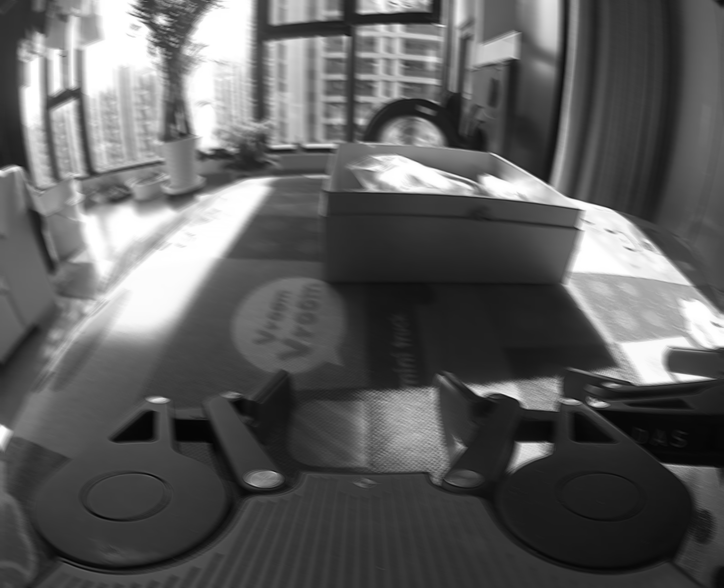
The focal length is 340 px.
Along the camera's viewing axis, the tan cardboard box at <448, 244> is 22.6 cm out.
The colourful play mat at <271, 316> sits 20.8 cm from the camera.
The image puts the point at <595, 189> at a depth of 60.1 cm.
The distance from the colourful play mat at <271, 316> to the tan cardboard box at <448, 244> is 12.7 cm.
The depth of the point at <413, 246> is 22.6 cm.
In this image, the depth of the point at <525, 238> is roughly 22.3 cm.
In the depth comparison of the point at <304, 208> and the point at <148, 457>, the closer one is the point at <148, 457>.
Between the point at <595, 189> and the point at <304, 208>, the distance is 65.5 cm.
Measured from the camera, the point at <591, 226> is 37.7 cm away.
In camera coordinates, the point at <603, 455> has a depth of 5.9 cm.
